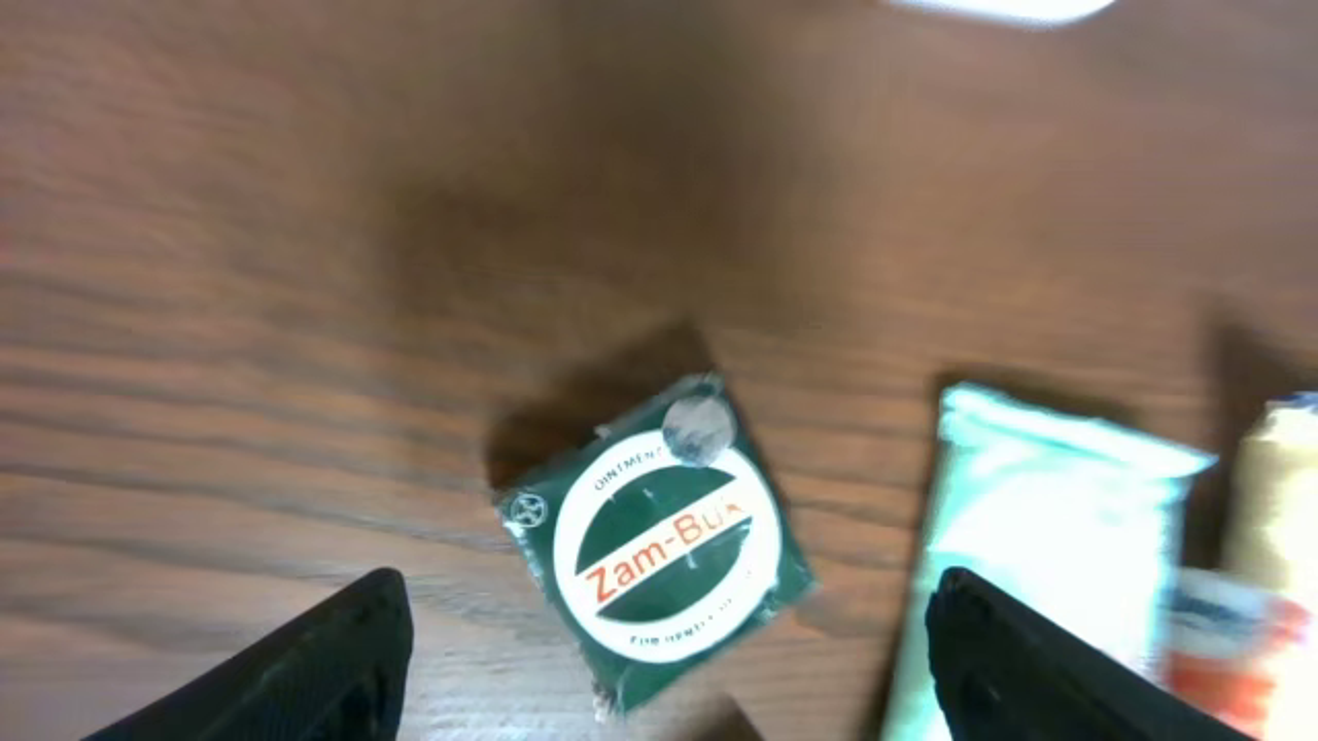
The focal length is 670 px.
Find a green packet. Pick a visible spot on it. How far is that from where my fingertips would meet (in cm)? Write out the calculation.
Where the fingertips would meet: pixel (656, 608), depth ≈ 9.5 cm
Green packet: pixel (643, 521), depth ≈ 16.1 cm
Ahead = object depth - fingertip depth = 16.1 - 9.5 = 6.6 cm
Right of the fingertips ≈ -0.4 cm
Down from the fingertips ≈ 0.2 cm
Distance = √(ahead² + right² + down²) = √(6.6² + (-0.4)² + 0.2²) = 6.6 cm
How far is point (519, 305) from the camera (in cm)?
18.0
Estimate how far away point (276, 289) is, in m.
0.17
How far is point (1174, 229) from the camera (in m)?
0.24
